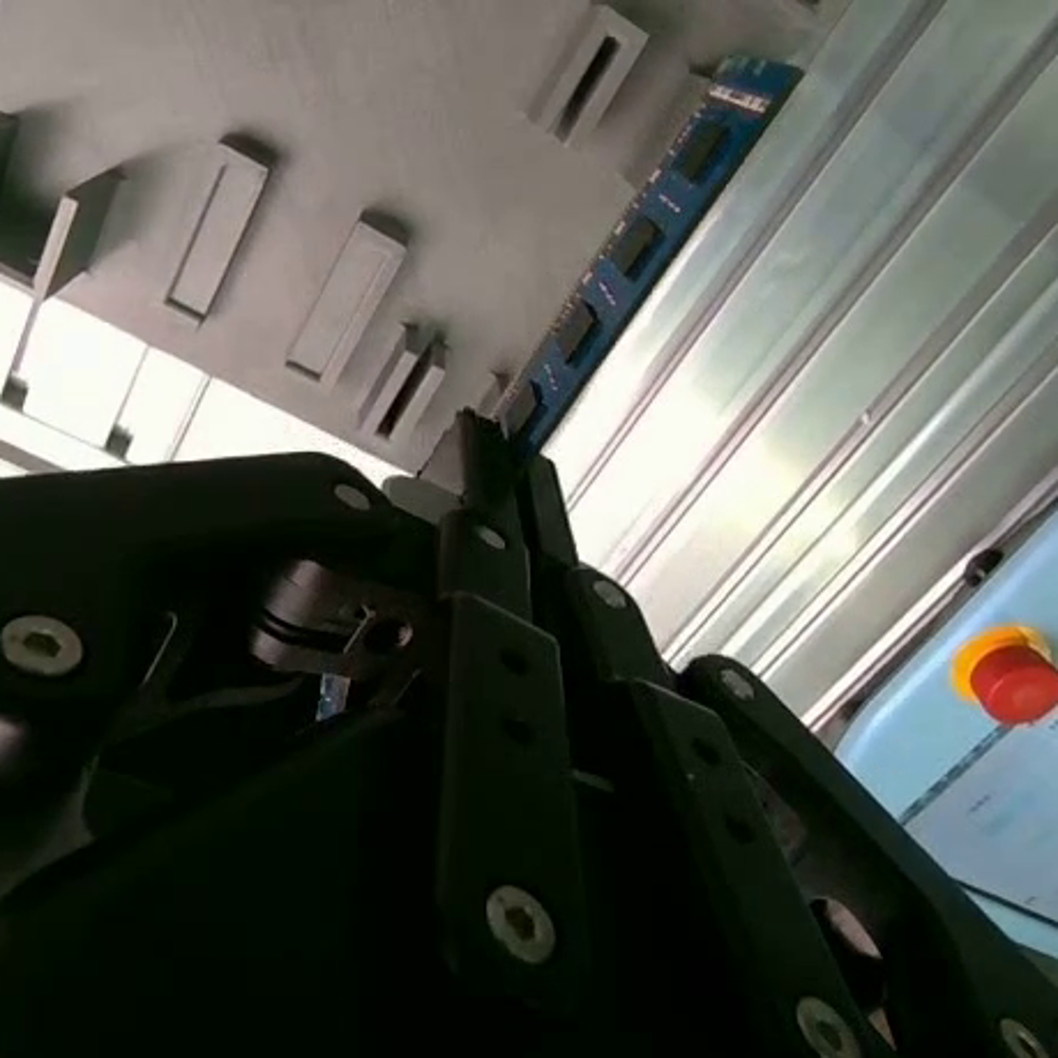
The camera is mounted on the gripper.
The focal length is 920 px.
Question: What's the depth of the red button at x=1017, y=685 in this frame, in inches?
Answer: 13.1 inches from the camera.

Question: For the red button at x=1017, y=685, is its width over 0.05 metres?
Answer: no

